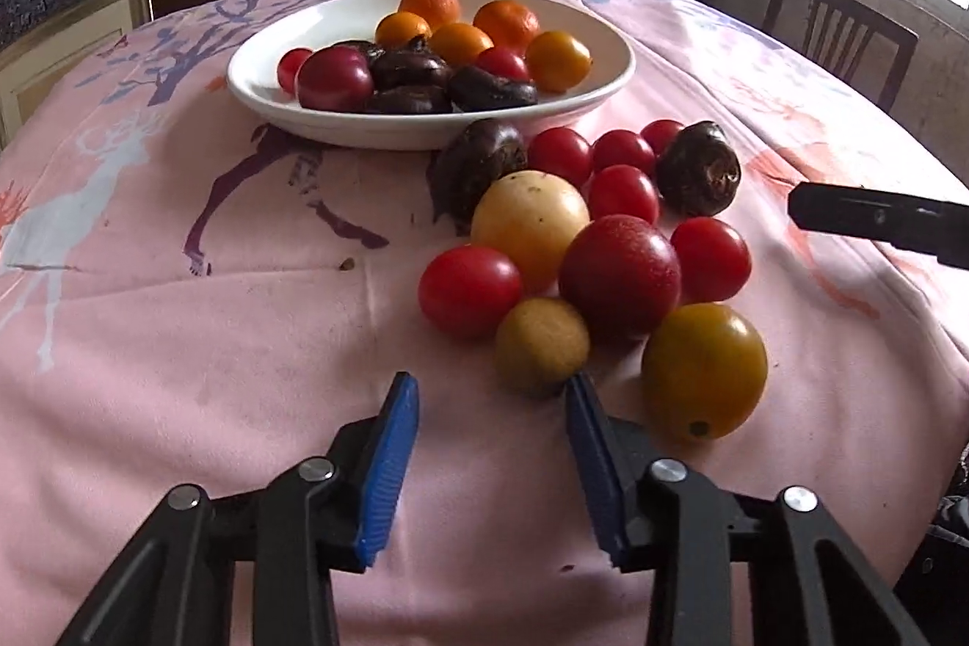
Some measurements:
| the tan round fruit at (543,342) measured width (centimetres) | 2.6 |
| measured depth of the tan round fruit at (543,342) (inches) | 4.6 |
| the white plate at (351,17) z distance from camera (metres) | 0.314 |
